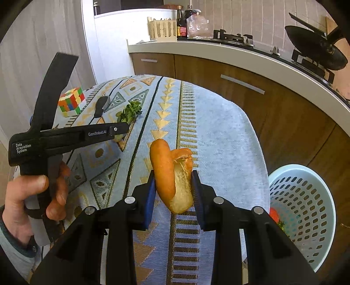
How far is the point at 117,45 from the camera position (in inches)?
22.79

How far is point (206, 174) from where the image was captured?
0.163 metres

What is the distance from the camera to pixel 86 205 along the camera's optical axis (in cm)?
13.4

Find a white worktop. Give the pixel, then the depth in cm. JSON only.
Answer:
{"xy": [219, 52], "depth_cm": 31.0}

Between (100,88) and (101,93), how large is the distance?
47 mm

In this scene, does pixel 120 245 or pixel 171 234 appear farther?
pixel 171 234

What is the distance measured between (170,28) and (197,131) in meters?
0.832

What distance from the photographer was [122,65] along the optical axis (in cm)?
68.0

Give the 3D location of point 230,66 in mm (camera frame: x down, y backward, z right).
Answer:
(-218, -319, 157)

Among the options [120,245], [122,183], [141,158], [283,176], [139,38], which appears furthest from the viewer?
[139,38]

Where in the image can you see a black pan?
(317, 46)

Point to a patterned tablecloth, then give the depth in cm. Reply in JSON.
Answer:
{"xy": [219, 136], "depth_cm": 20.4}

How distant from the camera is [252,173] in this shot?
157mm

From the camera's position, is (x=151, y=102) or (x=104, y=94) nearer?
(x=151, y=102)

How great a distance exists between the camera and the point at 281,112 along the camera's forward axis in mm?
271

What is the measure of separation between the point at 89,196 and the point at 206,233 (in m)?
0.152

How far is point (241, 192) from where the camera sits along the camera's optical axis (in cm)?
14.3

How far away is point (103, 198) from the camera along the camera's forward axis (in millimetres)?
142

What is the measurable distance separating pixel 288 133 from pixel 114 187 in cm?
42.5

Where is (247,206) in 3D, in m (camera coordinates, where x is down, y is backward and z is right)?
(0.076, -0.129, 0.085)
